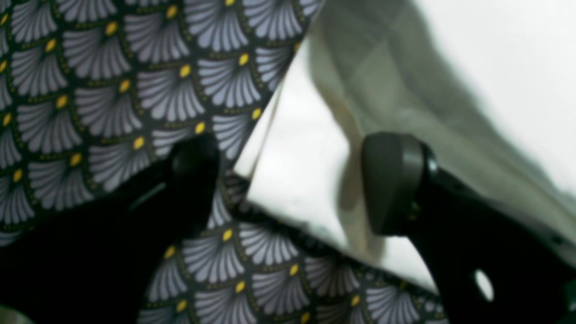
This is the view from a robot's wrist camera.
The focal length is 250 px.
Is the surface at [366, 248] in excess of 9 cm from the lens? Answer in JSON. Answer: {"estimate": true}
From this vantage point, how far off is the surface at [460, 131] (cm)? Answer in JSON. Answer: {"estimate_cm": 12.1}
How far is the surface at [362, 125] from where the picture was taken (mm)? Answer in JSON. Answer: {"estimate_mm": 124}
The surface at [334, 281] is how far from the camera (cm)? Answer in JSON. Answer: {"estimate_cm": 12.9}
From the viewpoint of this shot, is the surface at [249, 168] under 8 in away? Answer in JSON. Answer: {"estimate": true}
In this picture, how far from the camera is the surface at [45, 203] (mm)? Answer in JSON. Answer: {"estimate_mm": 110}
